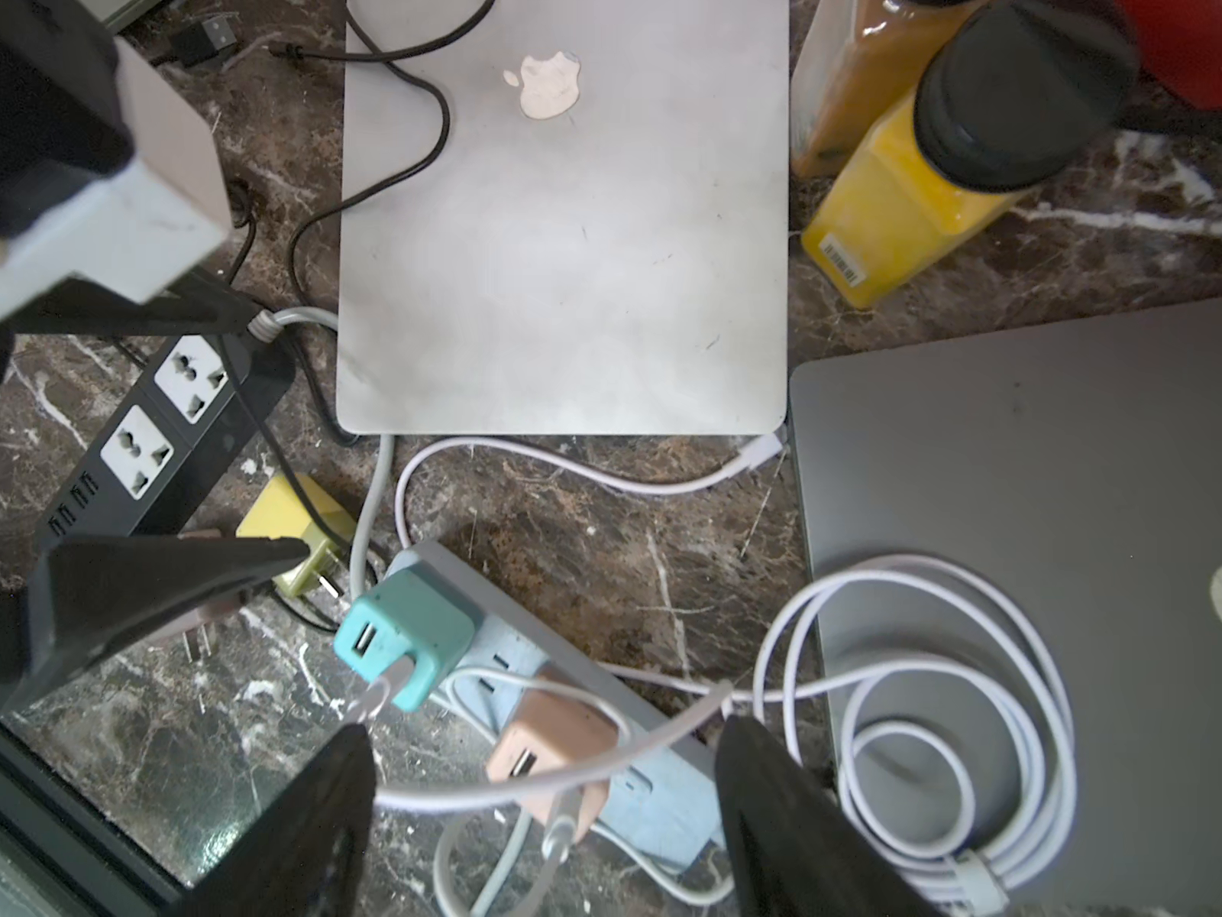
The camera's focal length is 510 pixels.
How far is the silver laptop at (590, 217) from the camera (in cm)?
24.1
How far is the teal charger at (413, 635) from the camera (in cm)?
18.3
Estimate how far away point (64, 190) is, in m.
0.084
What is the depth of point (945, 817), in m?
0.209
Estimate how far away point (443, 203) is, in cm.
24.9
